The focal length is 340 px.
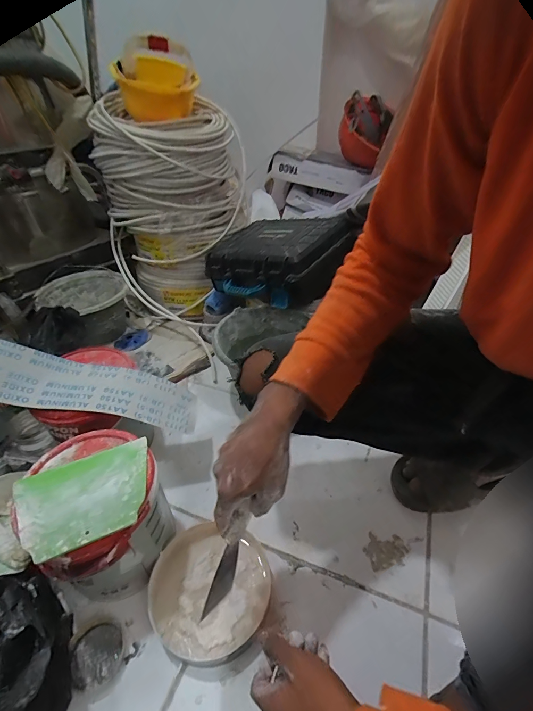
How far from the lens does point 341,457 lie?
708mm

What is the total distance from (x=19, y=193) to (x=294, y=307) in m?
0.832

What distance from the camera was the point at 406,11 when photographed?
41.72 inches

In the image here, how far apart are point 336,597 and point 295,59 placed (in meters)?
1.649

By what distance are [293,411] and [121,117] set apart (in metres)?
0.975

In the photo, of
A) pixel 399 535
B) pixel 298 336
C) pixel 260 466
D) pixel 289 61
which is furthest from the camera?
pixel 289 61

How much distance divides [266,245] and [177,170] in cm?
31.6

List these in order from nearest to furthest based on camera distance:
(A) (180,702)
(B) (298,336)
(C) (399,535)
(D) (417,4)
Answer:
1. (B) (298,336)
2. (A) (180,702)
3. (C) (399,535)
4. (D) (417,4)

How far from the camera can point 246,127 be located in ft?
3.438

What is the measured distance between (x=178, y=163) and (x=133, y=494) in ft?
2.617

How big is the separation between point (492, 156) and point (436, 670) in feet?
1.989

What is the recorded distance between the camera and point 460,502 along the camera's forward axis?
0.609m

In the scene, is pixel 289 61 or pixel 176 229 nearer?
pixel 176 229

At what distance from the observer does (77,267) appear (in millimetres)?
1055

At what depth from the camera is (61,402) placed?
0.562 meters

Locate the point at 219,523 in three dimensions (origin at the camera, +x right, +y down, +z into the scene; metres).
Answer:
(-0.054, 0.192, 0.389)

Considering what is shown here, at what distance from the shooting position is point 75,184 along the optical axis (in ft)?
3.290

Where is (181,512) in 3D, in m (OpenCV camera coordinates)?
(-0.155, 0.287, 0.623)

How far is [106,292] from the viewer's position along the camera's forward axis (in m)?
1.063

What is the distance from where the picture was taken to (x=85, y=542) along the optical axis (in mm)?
398

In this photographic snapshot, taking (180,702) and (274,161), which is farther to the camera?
(274,161)

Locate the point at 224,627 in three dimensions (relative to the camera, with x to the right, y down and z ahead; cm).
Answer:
(-5.9, 38.0, 47.6)

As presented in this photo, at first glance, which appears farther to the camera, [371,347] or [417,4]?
[417,4]
